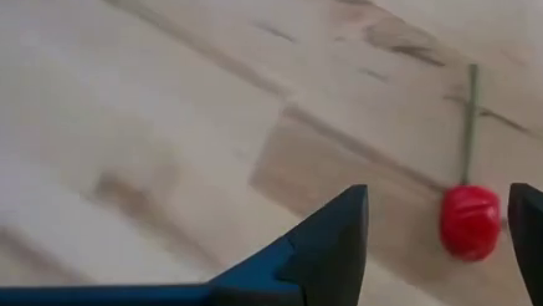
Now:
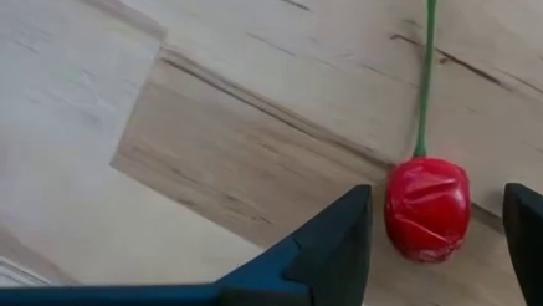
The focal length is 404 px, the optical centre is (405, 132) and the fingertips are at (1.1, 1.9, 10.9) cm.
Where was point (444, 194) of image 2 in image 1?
[483, 212]
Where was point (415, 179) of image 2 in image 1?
[461, 200]
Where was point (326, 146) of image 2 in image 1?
[398, 175]
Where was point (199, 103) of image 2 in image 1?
[312, 143]
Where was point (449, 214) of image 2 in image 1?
[486, 226]
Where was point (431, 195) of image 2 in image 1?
[473, 212]
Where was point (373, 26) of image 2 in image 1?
[431, 90]
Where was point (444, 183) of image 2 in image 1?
[483, 203]
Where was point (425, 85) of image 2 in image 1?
[469, 132]
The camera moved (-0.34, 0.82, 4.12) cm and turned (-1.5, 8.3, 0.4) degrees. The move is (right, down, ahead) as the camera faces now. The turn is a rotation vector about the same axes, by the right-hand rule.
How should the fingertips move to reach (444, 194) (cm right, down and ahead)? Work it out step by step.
Match in image 1: (483, 212)
Lens distortion: small
Without the rotation = (483, 212) rotated by (1.5, -8.3, -0.4) degrees = (424, 199)
Disparity in x = 424 - 444 = -20 px
Pixels from centre = 424 - 405 = 19 px
Depth = (focal length * move right - pixels from centre * move ahead) / disparity = (404 * (-0.34) - 19 * 4.12) / (-20) = (-137.36 - 78.28) / (-20) = -215.64 / (-20) = 10.8 cm
Right of the camera = (x - centre x) * depth / focal length = (444 - 405) * 10.8 / 404 = 1.0 cm
Down from the camera = (y - centre y) * depth / focal length = (194 - 132) * 10.8 / 404 = 1.7 cm
From the fingertips = (right, down, depth) - fingertips = (1.0, 1.7, 10.8) - (1.1, 1.9, 10.9) = (-0.1, -0.2, -0.1) cm
Between the fingers? yes
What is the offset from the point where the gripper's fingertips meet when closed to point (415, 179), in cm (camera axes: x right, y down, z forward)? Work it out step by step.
Match in image 1: (461, 200)
Lens distortion: small
Without the rotation = (461, 200) rotated by (1.5, -8.3, -0.4) degrees = (402, 188)
Disparity in x = 402 - 415 = -13 px
Pixels from centre = 402 - 405 = -3 px
Depth = (focal length * move right - pixels from centre * move ahead) / disparity = (404 * (-0.34) - (-3) * 4.12) / (-13) = (-137.36 - (-12.36)) / (-13) = -125 / (-13) = 9.6 cm
Right of the camera = (x - centre x) * depth / focal length = (415 - 405) * 9.6 / 404 = 0.2 cm
Down from the camera = (y - centre y) * depth / focal length = (179 - 132) * 9.6 / 404 = 1.1 cm
From the fingertips = (right, down, depth) - fingertips = (0.2, 1.1, 9.6) - (1.1, 1.9, 10.9) = (-0.9, -0.8, -1.3) cm
Between the fingers? maybe
